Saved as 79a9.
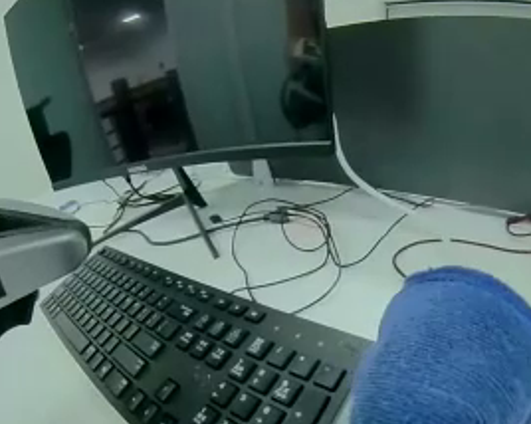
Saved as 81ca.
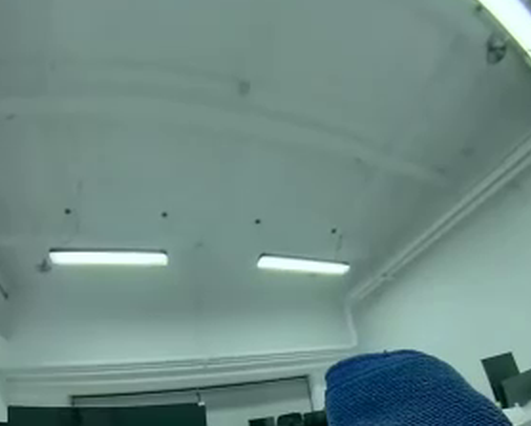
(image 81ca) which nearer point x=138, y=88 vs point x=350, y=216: Point x=138, y=88
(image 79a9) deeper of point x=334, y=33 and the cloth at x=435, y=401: Point x=334, y=33
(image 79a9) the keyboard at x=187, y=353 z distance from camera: 22.1 cm
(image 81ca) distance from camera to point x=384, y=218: 366.6 cm
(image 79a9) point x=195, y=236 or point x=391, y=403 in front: Point x=391, y=403
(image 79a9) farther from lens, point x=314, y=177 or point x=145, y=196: Point x=145, y=196
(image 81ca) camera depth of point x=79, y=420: 62.0 cm
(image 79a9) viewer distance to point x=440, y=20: 29.5 cm
